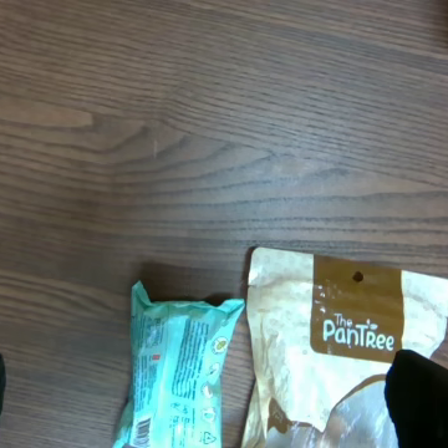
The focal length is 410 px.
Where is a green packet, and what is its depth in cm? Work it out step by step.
Location: (181, 330)
Edges: (132, 365), (221, 376)
Span in pixels = sqrt((221 - 132)**2 + (376 - 365)**2) = 90 px
Actual span ~ 6.1 cm
Depth = focal length * actual span / span in pixels = 410 * 6.1 / 90 = 27.8 cm
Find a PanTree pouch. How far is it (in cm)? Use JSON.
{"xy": [341, 311], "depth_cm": 27.5}
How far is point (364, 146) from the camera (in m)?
0.293
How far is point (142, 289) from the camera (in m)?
0.276
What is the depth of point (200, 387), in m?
0.277
